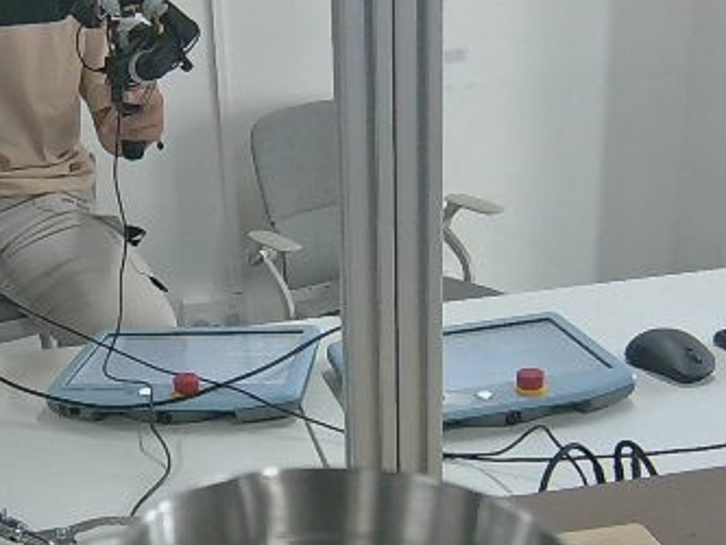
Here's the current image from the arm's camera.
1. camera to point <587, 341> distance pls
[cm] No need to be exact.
I'd say 122 centimeters.
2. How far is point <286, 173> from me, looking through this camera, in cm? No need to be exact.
Roughly 244 centimeters from the viewpoint.
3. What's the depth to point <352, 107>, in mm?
The depth is 610 millimeters.
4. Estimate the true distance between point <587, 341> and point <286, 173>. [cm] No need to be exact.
I'd say 134 centimeters.
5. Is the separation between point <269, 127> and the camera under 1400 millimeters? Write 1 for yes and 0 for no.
0
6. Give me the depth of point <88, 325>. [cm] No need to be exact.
142 centimeters.
